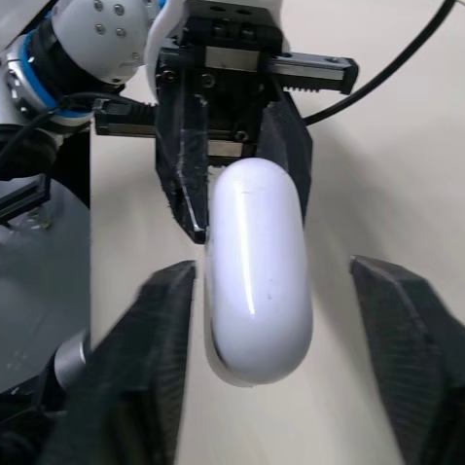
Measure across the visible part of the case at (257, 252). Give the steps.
Actual span: about 5.2 cm
Edge pixels: (255, 158), (260, 384)
Apparent span = sqrt((260 - 255)^2 + (384 - 158)^2) = 226 px
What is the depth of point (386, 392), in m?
0.077
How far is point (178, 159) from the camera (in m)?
0.112
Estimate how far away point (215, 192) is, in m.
0.094
